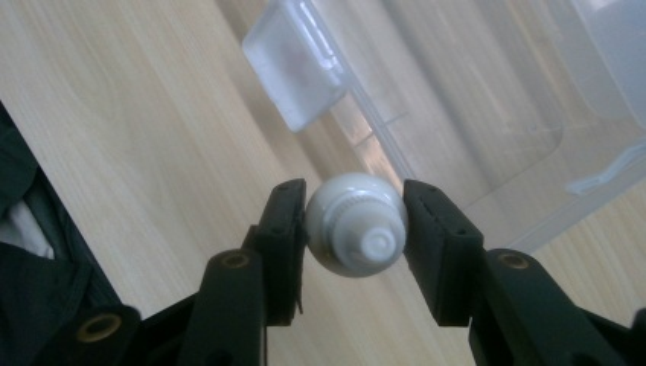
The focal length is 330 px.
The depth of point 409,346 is 27.6 centimeters.
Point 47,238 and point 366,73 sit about 34.8 centimeters from each other.
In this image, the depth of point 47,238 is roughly 32.8 centimeters.
